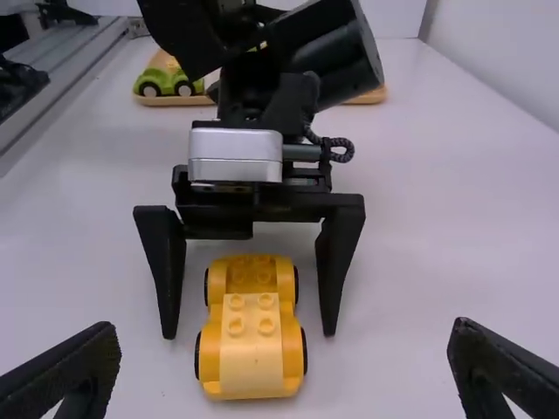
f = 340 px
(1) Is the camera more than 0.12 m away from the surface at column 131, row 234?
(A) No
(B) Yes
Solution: B
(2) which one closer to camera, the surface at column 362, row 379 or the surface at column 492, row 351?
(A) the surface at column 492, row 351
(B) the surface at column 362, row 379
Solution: A
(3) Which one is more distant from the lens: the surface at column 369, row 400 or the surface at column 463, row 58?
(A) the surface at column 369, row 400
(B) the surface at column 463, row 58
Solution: B
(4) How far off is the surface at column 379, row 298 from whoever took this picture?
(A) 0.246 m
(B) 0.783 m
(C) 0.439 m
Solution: A
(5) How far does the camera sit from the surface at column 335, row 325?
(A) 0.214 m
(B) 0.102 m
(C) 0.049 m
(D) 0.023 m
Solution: A
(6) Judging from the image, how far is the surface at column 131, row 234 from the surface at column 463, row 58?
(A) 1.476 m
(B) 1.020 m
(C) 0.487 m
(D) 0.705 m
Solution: D
